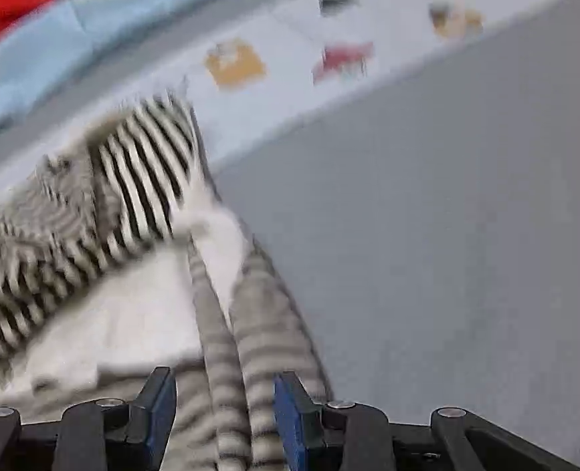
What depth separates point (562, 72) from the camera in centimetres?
39.8

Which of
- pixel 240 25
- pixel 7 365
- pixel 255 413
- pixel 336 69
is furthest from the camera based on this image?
pixel 240 25

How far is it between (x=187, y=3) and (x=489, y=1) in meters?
0.518

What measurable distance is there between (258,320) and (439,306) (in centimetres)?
11.2

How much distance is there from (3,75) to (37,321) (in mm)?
653

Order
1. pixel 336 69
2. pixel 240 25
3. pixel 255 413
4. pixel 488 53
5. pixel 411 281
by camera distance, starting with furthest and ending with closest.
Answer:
pixel 240 25
pixel 336 69
pixel 488 53
pixel 411 281
pixel 255 413

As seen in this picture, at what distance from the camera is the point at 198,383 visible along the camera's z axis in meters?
0.293

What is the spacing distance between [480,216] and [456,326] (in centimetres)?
8.9

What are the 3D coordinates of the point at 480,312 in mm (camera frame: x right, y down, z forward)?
(116, 45, 286)

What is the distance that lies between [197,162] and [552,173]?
30.4cm

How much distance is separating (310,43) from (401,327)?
1.314ft

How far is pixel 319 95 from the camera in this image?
1.629 ft

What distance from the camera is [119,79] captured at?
724 millimetres

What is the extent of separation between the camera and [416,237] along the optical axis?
0.341 m

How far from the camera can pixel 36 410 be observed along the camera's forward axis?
31.4 cm

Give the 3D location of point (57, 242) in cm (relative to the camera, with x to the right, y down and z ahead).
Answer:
(-20.3, 0.5, 40.9)

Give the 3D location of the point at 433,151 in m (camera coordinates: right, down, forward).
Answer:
(0.116, -0.067, 0.390)

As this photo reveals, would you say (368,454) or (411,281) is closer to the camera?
(368,454)

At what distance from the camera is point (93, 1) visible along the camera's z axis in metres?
0.802

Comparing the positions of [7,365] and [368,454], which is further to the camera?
[7,365]

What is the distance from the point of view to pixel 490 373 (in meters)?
0.260

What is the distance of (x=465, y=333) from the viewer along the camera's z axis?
11.08 inches
